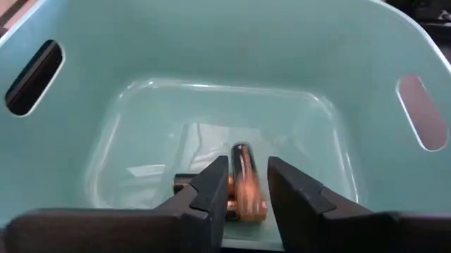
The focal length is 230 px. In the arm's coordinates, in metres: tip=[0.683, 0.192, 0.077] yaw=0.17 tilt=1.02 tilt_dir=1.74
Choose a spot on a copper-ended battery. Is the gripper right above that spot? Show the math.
Copper-ended battery: at (242, 184)
Going straight down, the gripper lands at: (246, 184)
Error right in the image ≈ -0.002 m
Error up in the image ≈ 0.000 m
Image right, in the arm's axes = (cos(yaw), sin(yaw)) = (cos(0.17), sin(0.17)) = (0.986, 0.169)
Image up, in the arm's axes = (-sin(yaw), cos(yaw)) = (-0.169, 0.986)
Move = error right · image right + error up · image up = -0.002 · (0.986, 0.169) + 0.000 · (-0.169, 0.986) = (-0.002, 0.000) m
Target = tip + move = (0.683, 0.192) + (-0.002, 0.000) = (0.681, 0.192) m
Distance to move = √((-0.002)² + 0.000²) = 0.002 m
Lined up (within 0.02 m)? 0.002 < 0.02, so yes
